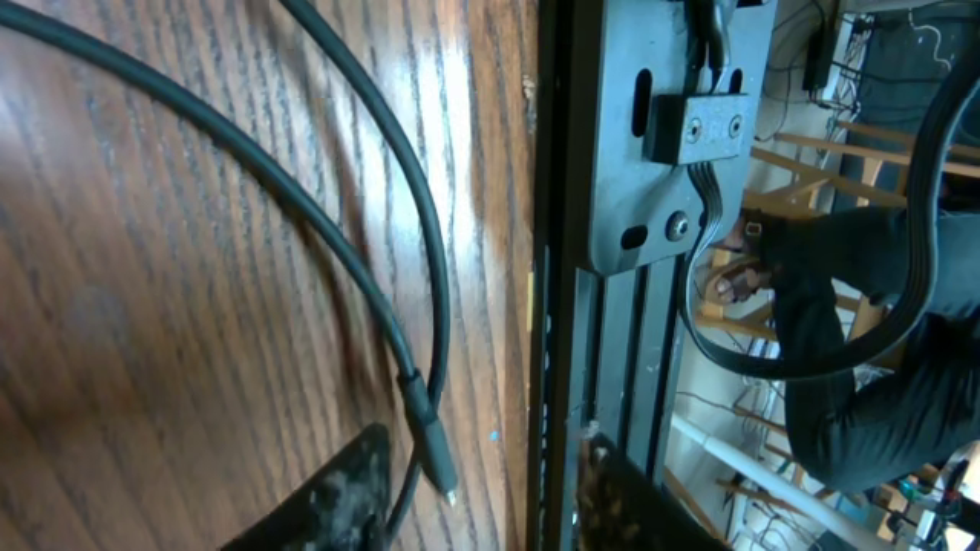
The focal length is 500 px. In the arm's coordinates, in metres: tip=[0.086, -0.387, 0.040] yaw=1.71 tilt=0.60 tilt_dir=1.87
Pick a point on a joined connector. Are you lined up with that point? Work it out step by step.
Joined connector: pixel (426, 429)
Spot straight below the gripper: (399, 361)
Offset right in the picture ≈ 0.003 m
Offset up in the picture ≈ -0.019 m
Picture right, in the arm's axes = (cos(yaw), sin(yaw)) = (cos(1.71), sin(1.71)) = (-0.139, 0.990)
Picture up, in the arm's axes = (-sin(yaw), cos(yaw)) = (-0.990, -0.139)
Move = offset right * picture right + offset up * picture up = 0.003 * (-0.139, 0.990) + (-0.019) * (-0.990, -0.139) = (0.018, 0.006) m
Target = tip + move = (0.086, -0.387) + (0.018, 0.006) = (0.104, -0.381) m
Distance to move = sqrt(0.018^2 + 0.006^2) = 0.019 m
Lined up (within 0.02 m)? 0.019 < 0.02, so yes
